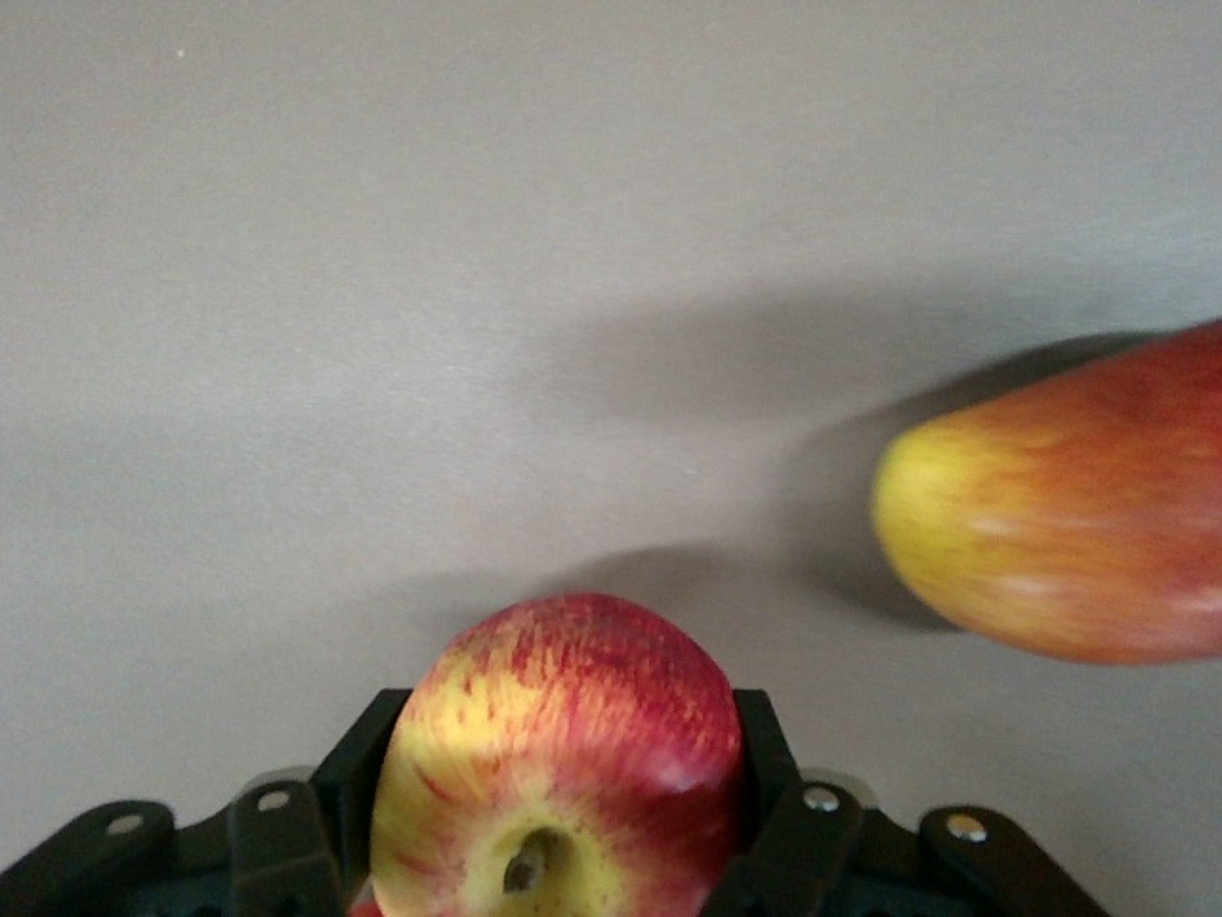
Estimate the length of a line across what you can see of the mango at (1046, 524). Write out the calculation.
Real size ≈ 5.5 cm
Opposite edges: (1046, 381), (1046, 654)
Size in pixels = 654 - 381 = 273 px
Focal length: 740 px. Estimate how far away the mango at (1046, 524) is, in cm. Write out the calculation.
Distance = focal length · real size / size in pixels = 740 · 5.5 / 273 = 14.9 cm
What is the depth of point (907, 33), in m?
0.173
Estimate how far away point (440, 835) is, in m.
0.119
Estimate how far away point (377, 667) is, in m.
0.207
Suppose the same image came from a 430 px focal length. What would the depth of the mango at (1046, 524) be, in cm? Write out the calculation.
Distance = focal length · real size / size in pixels = 430 · 5.5 / 273 = 8.7 cm
